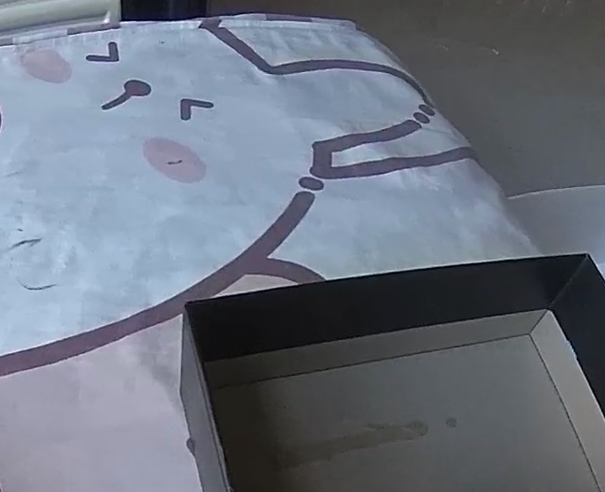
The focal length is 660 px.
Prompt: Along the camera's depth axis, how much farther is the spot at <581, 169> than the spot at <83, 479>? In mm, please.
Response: 532

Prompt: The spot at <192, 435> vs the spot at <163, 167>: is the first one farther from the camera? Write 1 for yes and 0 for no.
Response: 0

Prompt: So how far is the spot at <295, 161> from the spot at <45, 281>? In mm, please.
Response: 173

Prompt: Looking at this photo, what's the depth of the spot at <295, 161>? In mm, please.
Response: 415

